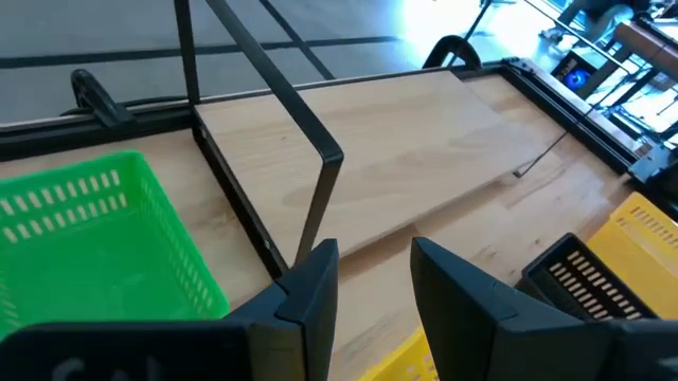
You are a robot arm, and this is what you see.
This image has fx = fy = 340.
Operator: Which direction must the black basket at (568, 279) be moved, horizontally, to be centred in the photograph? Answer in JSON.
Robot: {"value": "left"}
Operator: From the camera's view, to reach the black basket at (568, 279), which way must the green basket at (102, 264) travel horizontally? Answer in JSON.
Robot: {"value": "right"}
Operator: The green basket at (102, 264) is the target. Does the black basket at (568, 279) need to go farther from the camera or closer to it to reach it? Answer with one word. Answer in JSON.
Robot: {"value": "closer"}
